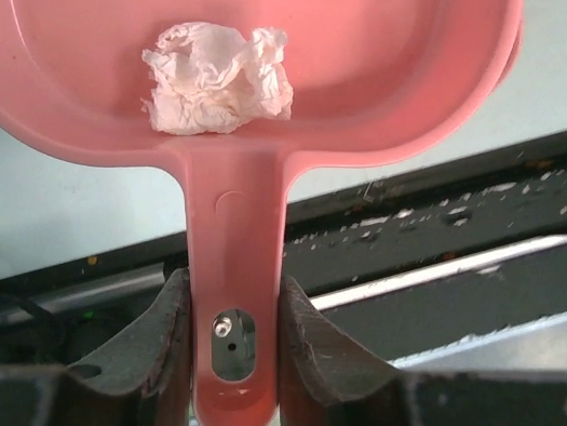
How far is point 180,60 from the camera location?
124 mm

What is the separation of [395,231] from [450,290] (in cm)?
6.7

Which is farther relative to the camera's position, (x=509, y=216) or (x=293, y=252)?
(x=509, y=216)

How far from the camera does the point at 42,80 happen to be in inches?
4.94

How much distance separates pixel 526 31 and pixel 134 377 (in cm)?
35.0

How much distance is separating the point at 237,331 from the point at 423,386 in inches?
3.77

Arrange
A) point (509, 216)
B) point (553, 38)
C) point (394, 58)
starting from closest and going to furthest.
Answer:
point (394, 58) → point (553, 38) → point (509, 216)

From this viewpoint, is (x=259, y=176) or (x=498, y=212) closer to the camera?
(x=259, y=176)

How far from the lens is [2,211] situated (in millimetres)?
285

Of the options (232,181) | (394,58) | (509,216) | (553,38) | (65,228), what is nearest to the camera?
(232,181)

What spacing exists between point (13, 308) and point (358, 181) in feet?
0.819

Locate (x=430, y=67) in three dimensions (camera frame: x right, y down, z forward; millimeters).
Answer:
(42, -41, 137)

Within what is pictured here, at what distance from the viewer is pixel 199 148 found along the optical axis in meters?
0.118

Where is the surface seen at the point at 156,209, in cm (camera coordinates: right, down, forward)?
(-8.6, -0.2, 30.5)

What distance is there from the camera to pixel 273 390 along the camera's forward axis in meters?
0.130

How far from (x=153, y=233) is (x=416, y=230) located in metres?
0.189

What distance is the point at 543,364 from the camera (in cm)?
40.2

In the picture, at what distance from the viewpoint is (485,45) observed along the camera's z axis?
0.405ft

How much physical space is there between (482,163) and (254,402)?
283 millimetres

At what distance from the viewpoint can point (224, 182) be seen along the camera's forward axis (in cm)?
11.9

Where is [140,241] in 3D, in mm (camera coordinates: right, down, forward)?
(-98, 20, 311)

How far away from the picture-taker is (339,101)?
0.142 metres

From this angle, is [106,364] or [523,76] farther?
[523,76]
